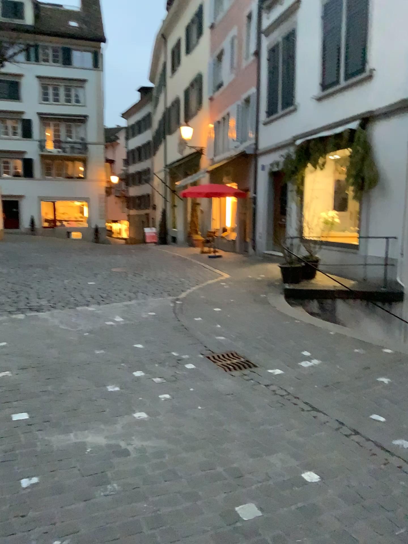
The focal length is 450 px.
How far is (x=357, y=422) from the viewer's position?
306 centimetres

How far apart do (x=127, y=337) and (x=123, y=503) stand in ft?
9.44

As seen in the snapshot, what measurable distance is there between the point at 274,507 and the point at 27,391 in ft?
7.07

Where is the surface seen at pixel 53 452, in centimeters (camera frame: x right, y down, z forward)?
(-86, 107, 257)

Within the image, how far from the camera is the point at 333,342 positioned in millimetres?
4766

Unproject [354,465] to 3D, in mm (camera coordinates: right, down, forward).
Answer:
(855, 1124, 2535)

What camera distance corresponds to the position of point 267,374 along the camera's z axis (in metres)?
4.00

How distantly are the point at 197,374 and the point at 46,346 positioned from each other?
5.33ft

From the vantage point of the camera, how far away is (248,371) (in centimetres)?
405

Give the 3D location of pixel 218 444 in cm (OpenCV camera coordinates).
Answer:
(10, 108, 274)

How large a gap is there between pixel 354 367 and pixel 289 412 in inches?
44.6

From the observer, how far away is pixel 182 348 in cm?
469

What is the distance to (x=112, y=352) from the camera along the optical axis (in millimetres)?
4480

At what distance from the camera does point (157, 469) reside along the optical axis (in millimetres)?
2432

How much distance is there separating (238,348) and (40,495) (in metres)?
2.77

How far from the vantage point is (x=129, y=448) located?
2.64m

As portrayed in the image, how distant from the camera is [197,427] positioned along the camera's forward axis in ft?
9.70
